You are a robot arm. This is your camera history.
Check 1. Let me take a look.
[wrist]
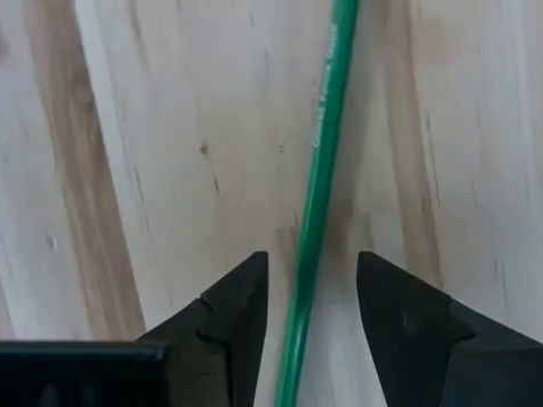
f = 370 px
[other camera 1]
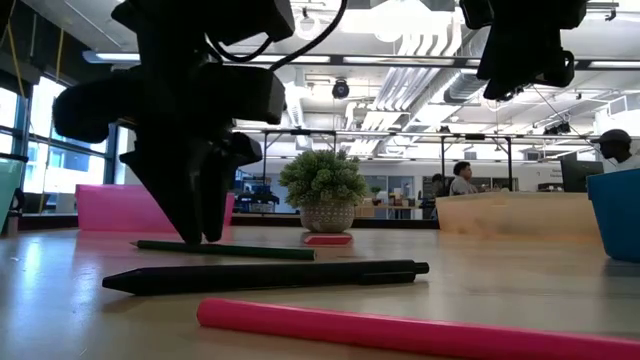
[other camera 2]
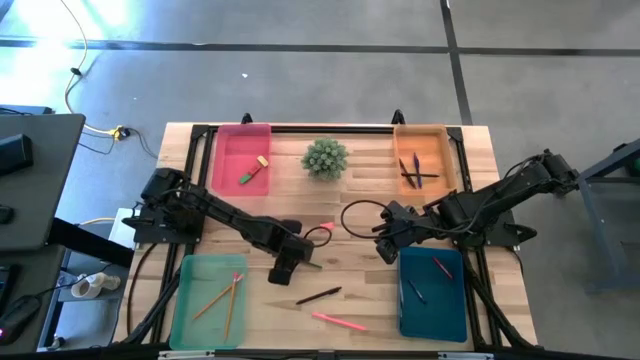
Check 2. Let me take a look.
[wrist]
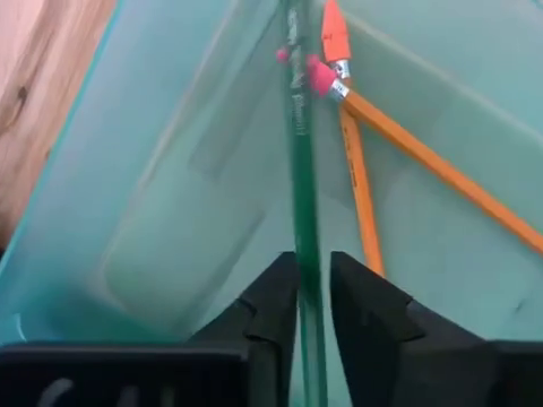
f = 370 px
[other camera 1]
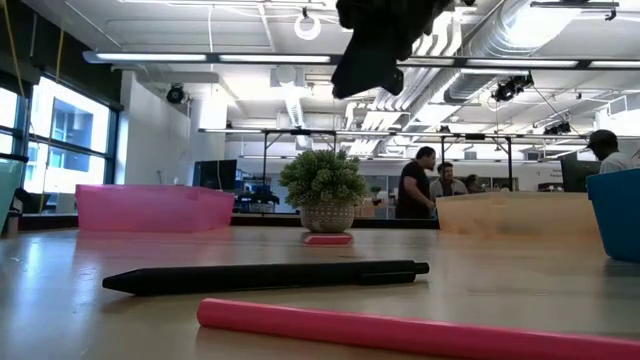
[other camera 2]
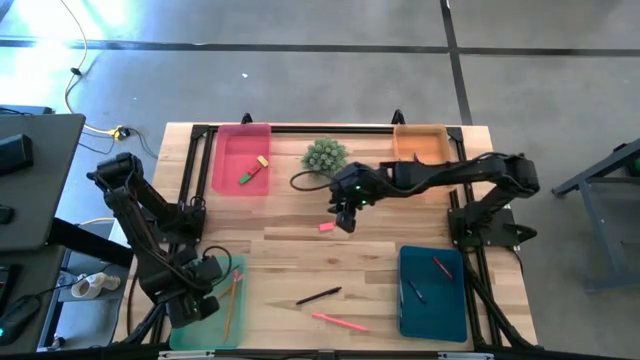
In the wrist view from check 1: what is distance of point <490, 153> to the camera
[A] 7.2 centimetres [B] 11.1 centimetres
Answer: [B]
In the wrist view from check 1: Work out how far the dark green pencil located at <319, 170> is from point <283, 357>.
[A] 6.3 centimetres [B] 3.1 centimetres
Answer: [A]
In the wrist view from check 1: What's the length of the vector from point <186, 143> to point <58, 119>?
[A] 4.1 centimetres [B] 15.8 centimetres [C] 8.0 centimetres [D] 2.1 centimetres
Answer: [A]
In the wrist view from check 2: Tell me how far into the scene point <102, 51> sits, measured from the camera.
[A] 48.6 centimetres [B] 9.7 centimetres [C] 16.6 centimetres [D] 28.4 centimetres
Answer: [C]
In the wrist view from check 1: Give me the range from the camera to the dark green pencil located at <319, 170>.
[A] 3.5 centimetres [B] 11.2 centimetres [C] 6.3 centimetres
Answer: [B]
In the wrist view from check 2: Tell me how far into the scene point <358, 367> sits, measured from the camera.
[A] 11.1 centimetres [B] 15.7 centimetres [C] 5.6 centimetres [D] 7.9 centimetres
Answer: [D]
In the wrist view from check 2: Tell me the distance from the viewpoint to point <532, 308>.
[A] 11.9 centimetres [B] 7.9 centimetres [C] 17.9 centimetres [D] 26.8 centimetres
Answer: [C]
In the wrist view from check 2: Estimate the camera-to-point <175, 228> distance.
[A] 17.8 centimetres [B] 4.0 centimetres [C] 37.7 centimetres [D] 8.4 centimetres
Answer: [A]
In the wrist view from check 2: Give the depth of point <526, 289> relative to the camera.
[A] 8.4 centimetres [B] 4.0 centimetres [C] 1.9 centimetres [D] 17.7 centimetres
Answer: [D]
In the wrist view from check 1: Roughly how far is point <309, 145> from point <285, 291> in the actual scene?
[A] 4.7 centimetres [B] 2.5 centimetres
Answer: [A]
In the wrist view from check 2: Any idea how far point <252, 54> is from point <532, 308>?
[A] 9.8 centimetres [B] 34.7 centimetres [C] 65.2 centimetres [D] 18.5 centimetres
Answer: [D]
